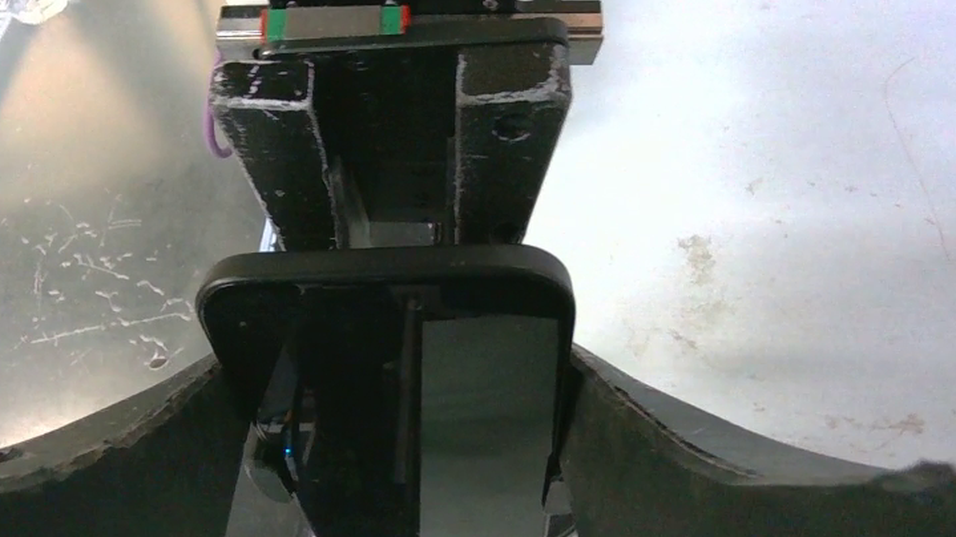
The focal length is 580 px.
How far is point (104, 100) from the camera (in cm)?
52.4
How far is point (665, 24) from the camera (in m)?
0.461
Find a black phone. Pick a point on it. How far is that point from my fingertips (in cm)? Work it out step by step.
Where the fingertips would meet: pixel (397, 348), depth ≈ 14.9 cm
Black phone: pixel (392, 348), depth ≈ 11.6 cm
Forward = object depth − fingertip depth = 11.6 − 14.9 = -3.3 cm
Right of the fingertips ≈ -0.1 cm
Down from the fingertips ≈ -0.4 cm
Straight-line distance = √(forward² + right² + down²) = √((-3.3)² + (-0.1)² + (-0.4)²) = 3.3 cm
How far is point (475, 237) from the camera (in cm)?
14.3
